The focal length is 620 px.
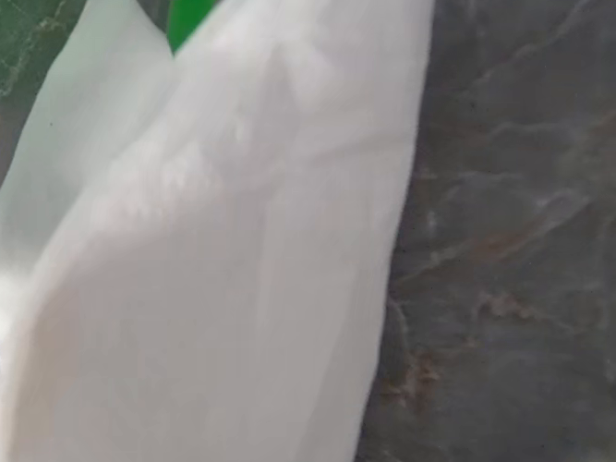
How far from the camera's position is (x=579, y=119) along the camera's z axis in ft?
0.324

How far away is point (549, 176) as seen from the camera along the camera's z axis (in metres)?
0.101

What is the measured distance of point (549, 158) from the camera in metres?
0.101

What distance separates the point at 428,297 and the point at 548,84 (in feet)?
0.114

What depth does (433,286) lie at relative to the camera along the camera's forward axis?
4.43 inches

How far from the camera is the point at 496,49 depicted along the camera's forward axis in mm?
104

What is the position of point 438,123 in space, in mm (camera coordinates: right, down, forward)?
(20, -15, 110)

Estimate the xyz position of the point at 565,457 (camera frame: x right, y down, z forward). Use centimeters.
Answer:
(3.8, 3.3, 10.2)

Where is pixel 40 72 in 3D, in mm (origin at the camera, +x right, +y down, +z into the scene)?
(-79, -44, 178)

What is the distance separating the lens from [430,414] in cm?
11.4

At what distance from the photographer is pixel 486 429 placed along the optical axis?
10.9 cm

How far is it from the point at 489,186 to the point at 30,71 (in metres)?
0.139

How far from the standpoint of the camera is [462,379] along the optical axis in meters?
0.111

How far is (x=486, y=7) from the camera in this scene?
0.105m

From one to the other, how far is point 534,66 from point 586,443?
0.052m
